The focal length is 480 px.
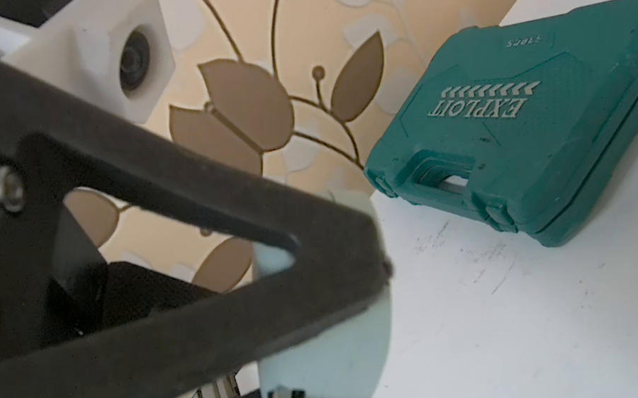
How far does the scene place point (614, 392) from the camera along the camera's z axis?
29.0cm

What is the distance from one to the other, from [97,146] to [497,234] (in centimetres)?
39.5

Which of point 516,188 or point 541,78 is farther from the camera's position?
point 541,78

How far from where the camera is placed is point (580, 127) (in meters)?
0.360

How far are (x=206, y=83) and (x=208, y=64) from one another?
0.066 feet

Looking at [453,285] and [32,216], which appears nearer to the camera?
[32,216]

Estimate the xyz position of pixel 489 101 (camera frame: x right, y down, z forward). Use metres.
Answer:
(0.150, -0.080, 0.451)

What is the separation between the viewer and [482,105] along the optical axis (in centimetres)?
45.4

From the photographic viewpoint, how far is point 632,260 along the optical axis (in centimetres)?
32.9

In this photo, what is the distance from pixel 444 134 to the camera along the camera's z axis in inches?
18.66

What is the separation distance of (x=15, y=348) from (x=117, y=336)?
1.8cm

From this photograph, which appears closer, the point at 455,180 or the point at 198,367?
the point at 198,367

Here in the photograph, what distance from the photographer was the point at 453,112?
485mm

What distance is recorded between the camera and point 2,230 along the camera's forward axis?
0.071 meters

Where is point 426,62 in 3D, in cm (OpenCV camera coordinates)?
(13.9, -16.7, 66.3)

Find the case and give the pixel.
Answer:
(329, 363)

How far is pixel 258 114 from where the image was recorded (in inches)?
23.23

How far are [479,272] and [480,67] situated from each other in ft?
0.630
